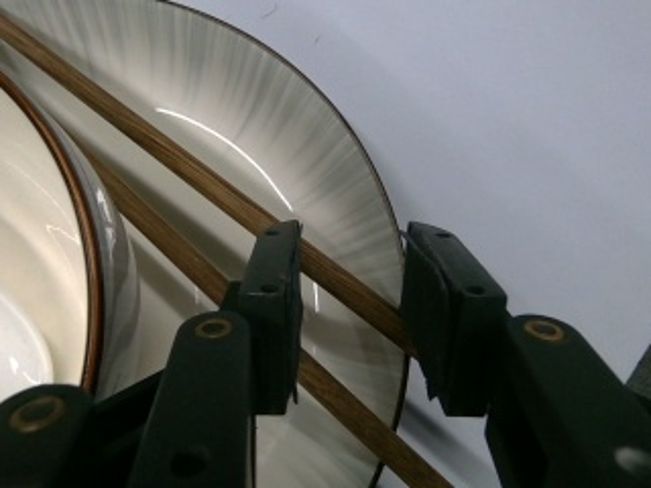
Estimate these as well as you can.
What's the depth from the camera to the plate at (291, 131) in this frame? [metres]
Looks like 0.129 metres.
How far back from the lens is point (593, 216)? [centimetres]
16.1 centimetres or so.
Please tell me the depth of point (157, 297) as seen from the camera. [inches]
Maybe 4.9 inches.
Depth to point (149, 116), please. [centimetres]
That's 13.3 centimetres.
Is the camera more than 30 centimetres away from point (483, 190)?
Nope
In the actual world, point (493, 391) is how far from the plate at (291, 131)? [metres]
It's about 0.088 metres.
